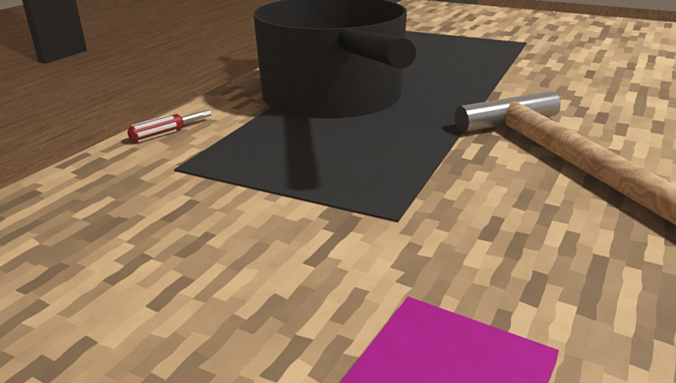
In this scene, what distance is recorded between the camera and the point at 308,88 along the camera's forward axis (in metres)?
0.618

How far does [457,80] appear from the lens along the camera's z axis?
29.03 inches

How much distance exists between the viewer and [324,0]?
732mm

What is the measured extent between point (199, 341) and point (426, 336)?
0.425 feet

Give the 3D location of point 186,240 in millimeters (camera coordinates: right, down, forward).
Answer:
(-111, 36, 434)

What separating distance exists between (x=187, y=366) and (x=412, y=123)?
373 millimetres

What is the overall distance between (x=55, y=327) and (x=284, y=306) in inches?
5.38

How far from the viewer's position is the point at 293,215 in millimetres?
462

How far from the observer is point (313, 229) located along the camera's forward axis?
0.444m

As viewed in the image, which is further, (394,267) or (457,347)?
(394,267)

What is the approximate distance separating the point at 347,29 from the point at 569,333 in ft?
1.188

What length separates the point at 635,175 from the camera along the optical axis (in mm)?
458

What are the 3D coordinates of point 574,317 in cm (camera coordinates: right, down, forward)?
(14.1, 7.6, 35.4)

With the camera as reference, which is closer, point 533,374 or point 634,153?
point 533,374

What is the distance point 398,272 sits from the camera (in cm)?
39.6

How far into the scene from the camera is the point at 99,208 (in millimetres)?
476

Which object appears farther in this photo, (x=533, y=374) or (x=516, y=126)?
(x=516, y=126)
